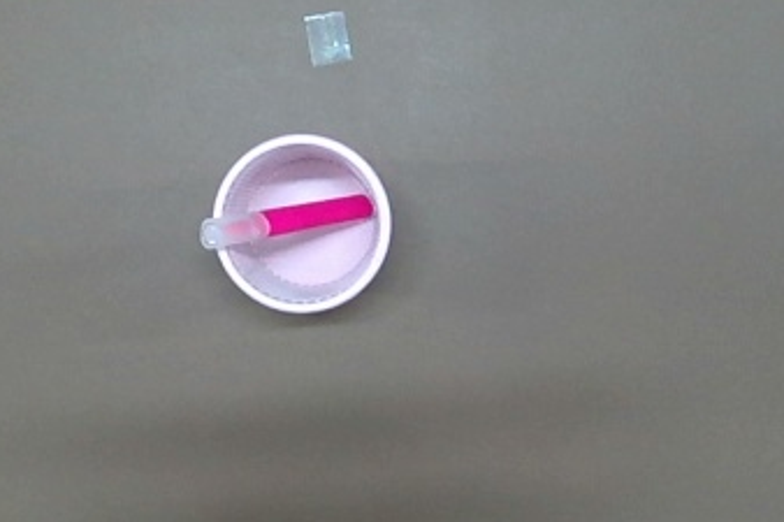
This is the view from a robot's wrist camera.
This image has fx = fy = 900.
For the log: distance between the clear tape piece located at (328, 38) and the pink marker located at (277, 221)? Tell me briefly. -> Approximately 12.7 centimeters.
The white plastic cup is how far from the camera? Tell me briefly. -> It's about 54.4 centimeters away.
